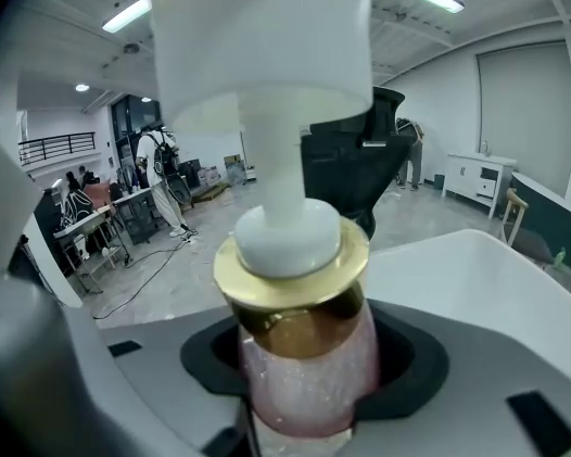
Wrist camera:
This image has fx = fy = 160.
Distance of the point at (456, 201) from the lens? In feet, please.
5.5
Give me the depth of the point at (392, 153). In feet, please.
1.5
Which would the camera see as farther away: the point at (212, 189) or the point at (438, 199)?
point at (212, 189)
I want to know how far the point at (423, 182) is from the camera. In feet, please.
8.6
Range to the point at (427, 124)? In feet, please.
7.2
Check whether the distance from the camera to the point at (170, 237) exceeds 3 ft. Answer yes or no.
Yes
